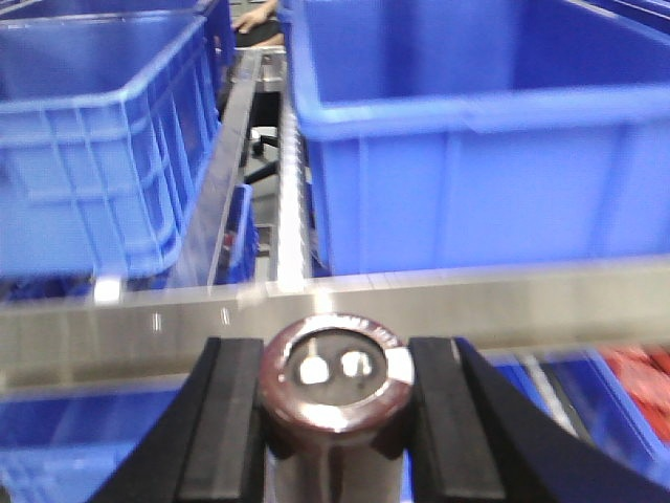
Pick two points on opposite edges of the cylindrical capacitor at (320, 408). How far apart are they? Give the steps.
True span ≈ 2.5 cm
Endpoints: (265, 408), (406, 408)
Span in pixels = 406 - 265 = 141 px
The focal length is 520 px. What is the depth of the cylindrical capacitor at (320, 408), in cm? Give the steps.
Distance = focal length · true span / span in pixels = 520 · 2.5 / 141 = 9.2 cm
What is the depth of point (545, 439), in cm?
7.7
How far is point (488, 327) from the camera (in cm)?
46.2
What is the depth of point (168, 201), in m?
0.496
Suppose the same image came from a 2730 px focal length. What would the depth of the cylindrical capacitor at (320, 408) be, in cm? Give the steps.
Distance = focal length · true span / span in pixels = 2730 · 2.5 / 141 = 48.4 cm
